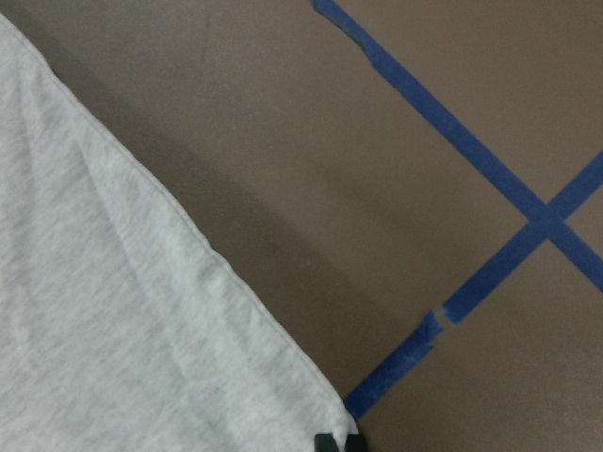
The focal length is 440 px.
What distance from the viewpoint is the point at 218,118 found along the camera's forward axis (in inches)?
8.04

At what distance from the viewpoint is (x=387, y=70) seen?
0.203 metres

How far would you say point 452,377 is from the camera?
18.2cm

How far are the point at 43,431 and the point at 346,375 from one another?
132 mm

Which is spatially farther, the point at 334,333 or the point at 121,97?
the point at 121,97

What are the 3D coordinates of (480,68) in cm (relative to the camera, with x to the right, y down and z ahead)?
(8.1, -7.2, 20.0)

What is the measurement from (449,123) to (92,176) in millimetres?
165

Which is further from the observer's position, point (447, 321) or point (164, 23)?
point (164, 23)

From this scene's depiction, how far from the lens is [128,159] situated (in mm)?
199

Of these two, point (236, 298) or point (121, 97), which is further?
point (121, 97)

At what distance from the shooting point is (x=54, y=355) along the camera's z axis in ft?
0.627

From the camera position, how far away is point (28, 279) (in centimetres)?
19.7

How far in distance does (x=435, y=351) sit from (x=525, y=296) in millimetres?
45

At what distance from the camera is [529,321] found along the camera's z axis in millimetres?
183

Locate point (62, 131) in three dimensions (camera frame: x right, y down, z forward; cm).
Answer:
(-11.2, -4.4, 20.4)

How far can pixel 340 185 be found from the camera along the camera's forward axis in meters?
0.196

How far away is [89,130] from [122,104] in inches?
0.77

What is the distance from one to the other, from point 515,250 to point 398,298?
0.055m

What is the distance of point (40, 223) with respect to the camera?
0.200 m

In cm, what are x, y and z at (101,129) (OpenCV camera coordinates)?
(-9.3, -4.4, 20.1)

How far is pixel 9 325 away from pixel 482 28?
0.255 meters
